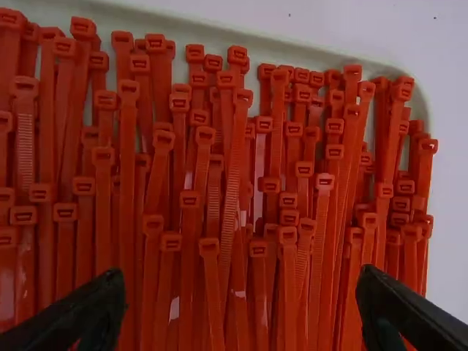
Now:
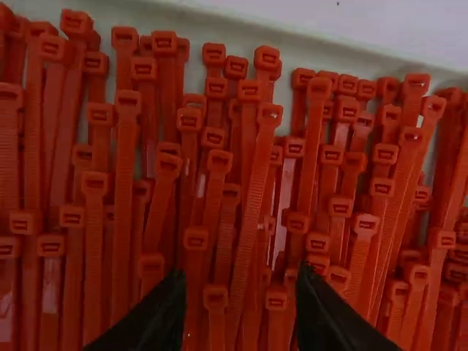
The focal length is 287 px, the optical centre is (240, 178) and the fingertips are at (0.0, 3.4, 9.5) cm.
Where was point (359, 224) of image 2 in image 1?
[319, 182]
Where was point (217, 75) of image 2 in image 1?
[198, 69]
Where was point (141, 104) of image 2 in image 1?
[139, 91]
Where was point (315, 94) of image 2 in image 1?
[277, 82]
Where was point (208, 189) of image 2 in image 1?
[197, 158]
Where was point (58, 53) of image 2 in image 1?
[70, 51]
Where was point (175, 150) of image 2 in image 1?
[168, 128]
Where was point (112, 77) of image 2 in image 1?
[111, 71]
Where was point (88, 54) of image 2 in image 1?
[92, 53]
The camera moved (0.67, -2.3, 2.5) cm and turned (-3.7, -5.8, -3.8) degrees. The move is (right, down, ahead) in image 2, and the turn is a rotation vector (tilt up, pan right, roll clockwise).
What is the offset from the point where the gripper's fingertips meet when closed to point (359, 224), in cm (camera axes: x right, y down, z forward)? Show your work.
Same point in image 1: (319, 182)
Lens distortion: small
With the camera's turn undone = (319, 182) rotated by (3.7, 5.8, 3.8) degrees = (351, 170)
Parallax in y = 170 - 224 = -54 px
Pixels from centre = 170 - 178 = -8 px
Depth = (focal length * move down - pixels from centre * move ahead) / parallax = (287 * (-2.3) - (-8) * 2.5) / (-54) = (-660.1 - (-20)) / (-54) = -640.1 / (-54) = 11.9 cm
Right of the camera = (x - centre x) * depth / focal length = (359 - 240) * 11.9 / 287 = 4.9 cm
Down from the camera = (y - centre y) * depth / focal length = (224 - 178) * 11.9 / 287 = 1.9 cm
From the fingertips = (right, down, depth) - fingertips = (4.9, 1.9, 11.9) - (0.0, 3.4, 9.5) = (4.9, -1.5, 2.4) cm
Between the fingers? no
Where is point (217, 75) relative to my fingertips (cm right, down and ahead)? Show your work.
Same point in image 1: (198, 69)
Lens distortion: small
With the camera's turn undone = (198, 69) rotated by (3.7, 5.8, 3.8) degrees = (235, 47)
Parallax in y = 47 - 75 = -28 px
Pixels from centre = 47 - 178 = -131 px
Depth = (focal length * move down - pixels from centre * move ahead) / parallax = (287 * (-2.3) - (-131) * 2.5) / (-28) = (-660.1 - (-327.5)) / (-28) = -332.6 / (-28) = 11.9 cm
Right of the camera = (x - centre x) * depth / focal length = (217 - 240) * 11.9 / 287 = -1.0 cm
Down from the camera = (y - centre y) * depth / focal length = (75 - 178) * 11.9 / 287 = -4.3 cm
From the fingertips = (right, down, depth) - fingertips = (-1.0, -4.3, 11.9) - (0.0, 3.4, 9.5) = (-1.0, -7.7, 2.4) cm
Between the fingers? no
